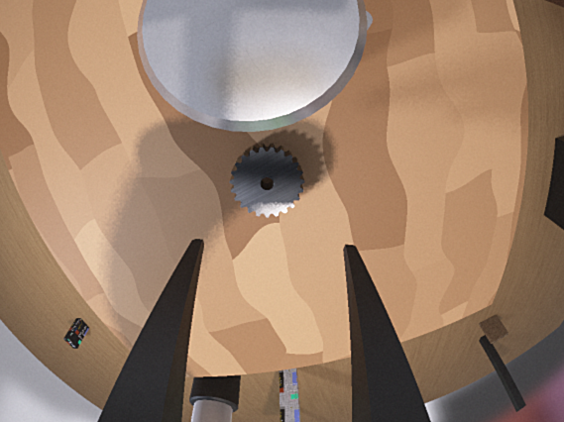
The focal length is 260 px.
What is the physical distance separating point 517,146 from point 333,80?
10.32 inches

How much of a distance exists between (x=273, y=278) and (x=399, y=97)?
19.5 centimetres

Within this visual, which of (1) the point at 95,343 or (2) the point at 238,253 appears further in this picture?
(1) the point at 95,343

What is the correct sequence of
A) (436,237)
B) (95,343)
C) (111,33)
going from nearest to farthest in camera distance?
1. (111,33)
2. (436,237)
3. (95,343)

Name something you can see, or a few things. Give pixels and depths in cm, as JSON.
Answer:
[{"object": "can", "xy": [251, 45], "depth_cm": 6.4}, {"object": "gear", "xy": [264, 191], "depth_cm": 18.7}]

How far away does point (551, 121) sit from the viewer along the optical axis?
1.020 meters

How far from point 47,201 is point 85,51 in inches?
6.38

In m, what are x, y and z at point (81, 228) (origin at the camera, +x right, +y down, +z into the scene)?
(-0.206, 0.018, 0.212)

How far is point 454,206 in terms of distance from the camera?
0.708ft

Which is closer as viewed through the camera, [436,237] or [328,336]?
[436,237]

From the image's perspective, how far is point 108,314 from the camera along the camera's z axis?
0.272 metres

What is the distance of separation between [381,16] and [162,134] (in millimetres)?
188

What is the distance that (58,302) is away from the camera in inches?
62.68

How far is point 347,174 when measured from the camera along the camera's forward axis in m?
0.199

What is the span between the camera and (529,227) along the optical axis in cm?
139.9

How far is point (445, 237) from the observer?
232 millimetres

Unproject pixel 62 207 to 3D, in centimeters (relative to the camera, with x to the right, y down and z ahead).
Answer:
(-22.5, -0.4, 20.1)

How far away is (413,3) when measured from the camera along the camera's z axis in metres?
0.136
